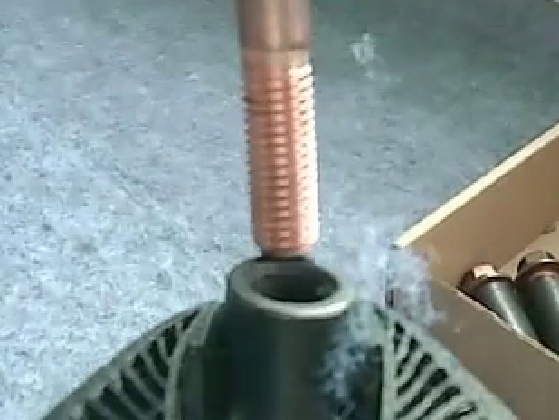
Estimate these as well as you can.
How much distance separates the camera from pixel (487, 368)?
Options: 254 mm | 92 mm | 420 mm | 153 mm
254 mm
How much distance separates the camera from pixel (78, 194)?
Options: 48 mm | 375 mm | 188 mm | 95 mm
375 mm
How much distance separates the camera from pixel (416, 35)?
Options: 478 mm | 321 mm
478 mm
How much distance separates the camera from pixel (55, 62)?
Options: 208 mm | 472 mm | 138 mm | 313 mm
472 mm
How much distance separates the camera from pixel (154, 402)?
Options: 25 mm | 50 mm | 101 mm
101 mm
